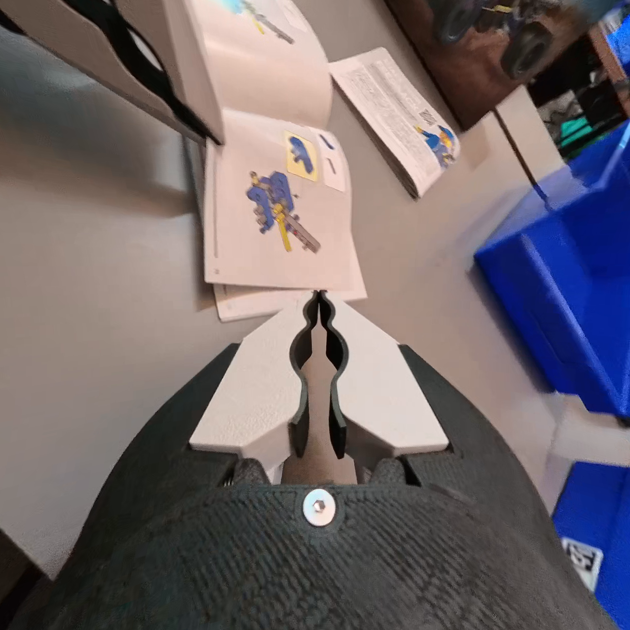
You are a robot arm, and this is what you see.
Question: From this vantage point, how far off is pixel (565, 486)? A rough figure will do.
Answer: Approx. 32 centimeters

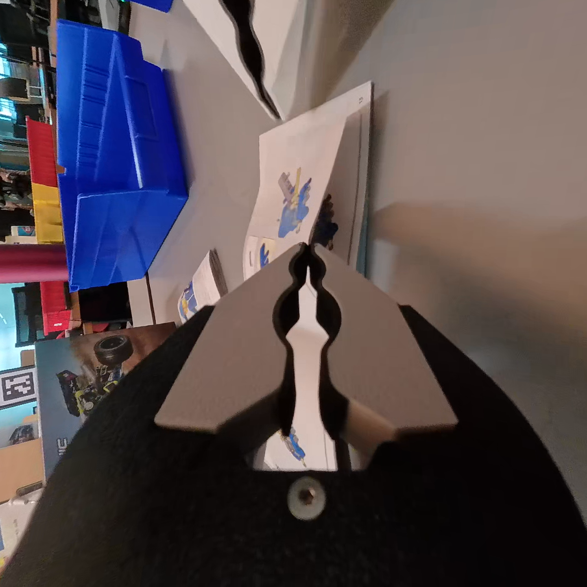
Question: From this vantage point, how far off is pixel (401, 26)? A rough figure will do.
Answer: Approx. 13 centimeters

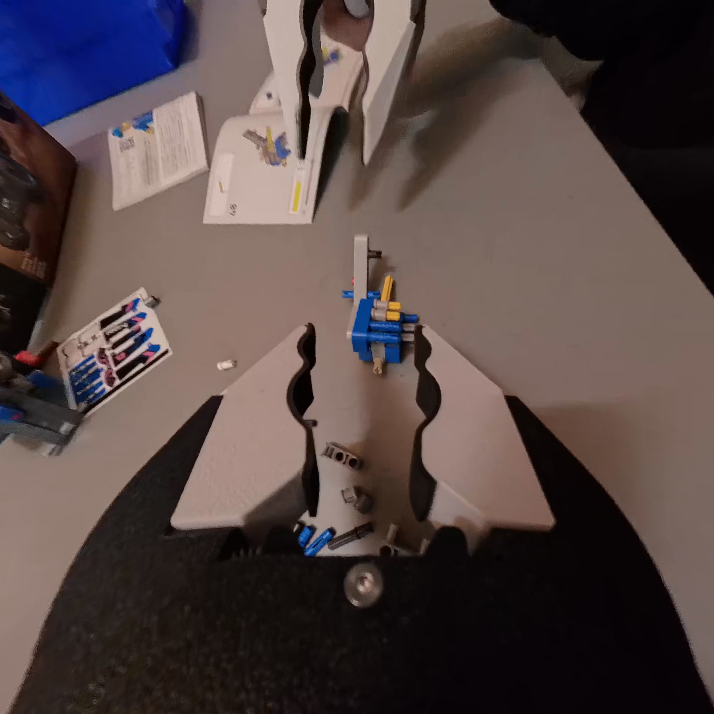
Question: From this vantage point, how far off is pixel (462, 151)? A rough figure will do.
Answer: Approx. 24 centimeters

